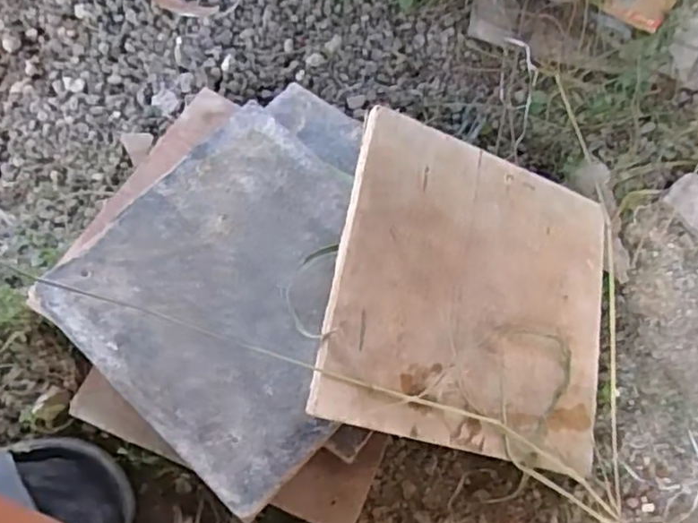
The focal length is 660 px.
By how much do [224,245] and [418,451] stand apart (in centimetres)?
23.6

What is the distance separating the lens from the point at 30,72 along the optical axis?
2.154 ft

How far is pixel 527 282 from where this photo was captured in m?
0.541

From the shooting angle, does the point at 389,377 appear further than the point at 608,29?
No

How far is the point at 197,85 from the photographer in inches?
25.23

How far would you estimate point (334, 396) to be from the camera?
44.7cm

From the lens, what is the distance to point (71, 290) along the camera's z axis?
512mm

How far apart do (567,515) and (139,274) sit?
399 mm

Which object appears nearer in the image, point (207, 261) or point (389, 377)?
point (389, 377)

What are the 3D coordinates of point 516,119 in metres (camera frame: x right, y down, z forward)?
(0.167, -0.142, 0.655)

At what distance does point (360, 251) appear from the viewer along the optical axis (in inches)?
18.75

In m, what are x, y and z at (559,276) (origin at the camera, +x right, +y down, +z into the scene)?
(0.179, 0.013, 0.556)

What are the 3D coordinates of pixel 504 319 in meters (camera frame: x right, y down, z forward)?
(0.125, 0.046, 0.524)

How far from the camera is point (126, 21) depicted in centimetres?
67.4

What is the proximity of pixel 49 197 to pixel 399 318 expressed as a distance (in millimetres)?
363

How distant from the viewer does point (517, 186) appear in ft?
1.829

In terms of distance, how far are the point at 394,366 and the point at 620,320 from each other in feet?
0.821

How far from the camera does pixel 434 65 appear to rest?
681 mm

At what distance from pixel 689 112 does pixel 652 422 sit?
312mm

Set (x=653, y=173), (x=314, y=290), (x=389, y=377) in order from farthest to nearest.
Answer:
1. (x=653, y=173)
2. (x=314, y=290)
3. (x=389, y=377)

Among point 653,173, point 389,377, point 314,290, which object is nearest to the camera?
point 389,377

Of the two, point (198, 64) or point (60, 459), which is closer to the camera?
point (60, 459)

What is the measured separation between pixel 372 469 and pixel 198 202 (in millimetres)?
260
